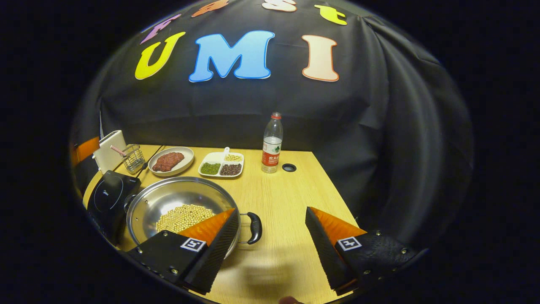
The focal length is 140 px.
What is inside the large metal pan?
A pile of small, pale yellowish pieces that look like beans or grains is in the pan.

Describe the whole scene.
A light wooden table stands in front of a black cloth backdrop with big colourful letters on it. On the table are a metal pan holding small pale pieces, a plate of reddish food, a white divided dish and a plastic bottle. Two dark and orange gripper jaws reach in from the bottom of the view.

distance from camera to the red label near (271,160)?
approximately 0.441 m

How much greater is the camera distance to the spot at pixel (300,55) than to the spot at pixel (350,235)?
approximately 0.323 m

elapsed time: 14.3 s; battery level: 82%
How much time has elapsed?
The elapsed time is 14.3 s.

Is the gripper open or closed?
The gripper is open, with a wide gap between its two jaws.

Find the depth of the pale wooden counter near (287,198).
approximately 0.361 m

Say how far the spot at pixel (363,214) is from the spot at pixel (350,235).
approximately 0.741 m

